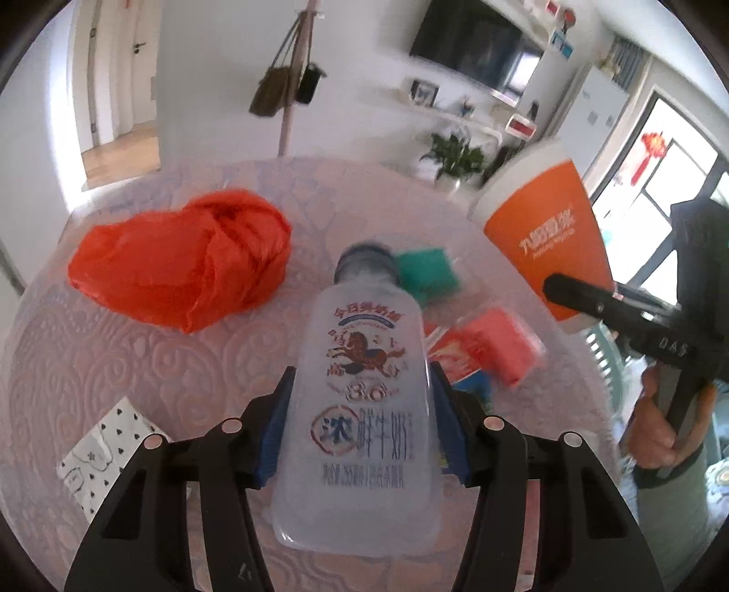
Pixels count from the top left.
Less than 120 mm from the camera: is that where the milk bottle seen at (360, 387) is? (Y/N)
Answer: Y.
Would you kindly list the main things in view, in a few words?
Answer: Bottle, red bag, colourful packets, table, hanging bags, plant, wall-mounted screen, hand, black grippers
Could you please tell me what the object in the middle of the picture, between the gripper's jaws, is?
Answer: A white milk bottle
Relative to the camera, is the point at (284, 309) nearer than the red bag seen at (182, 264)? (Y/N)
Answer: N.
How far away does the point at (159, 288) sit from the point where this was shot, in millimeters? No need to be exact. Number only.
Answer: 107
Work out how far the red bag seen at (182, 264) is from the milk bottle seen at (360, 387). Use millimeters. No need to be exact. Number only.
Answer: 101
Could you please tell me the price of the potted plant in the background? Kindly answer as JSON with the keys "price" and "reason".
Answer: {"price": null, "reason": "The plant's price can't be told from the photo."}
